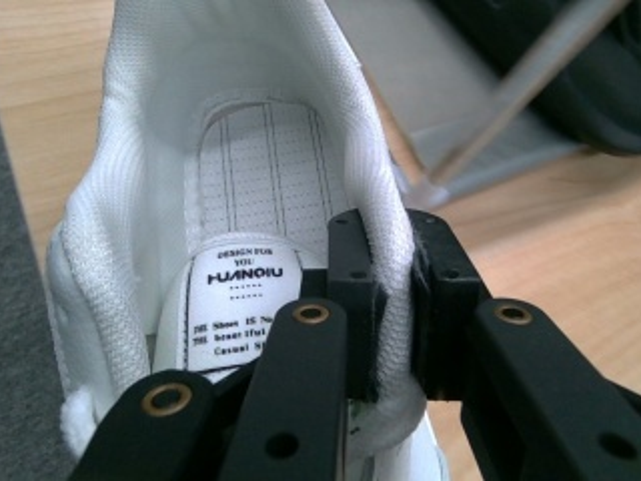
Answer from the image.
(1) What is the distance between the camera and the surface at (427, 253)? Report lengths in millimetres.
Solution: 85
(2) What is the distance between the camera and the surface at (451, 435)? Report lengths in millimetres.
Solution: 191
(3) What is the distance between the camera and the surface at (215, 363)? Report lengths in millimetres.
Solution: 97
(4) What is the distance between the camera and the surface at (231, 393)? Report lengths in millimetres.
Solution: 69
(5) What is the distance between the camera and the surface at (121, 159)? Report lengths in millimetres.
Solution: 112
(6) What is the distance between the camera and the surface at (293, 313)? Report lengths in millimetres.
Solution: 74
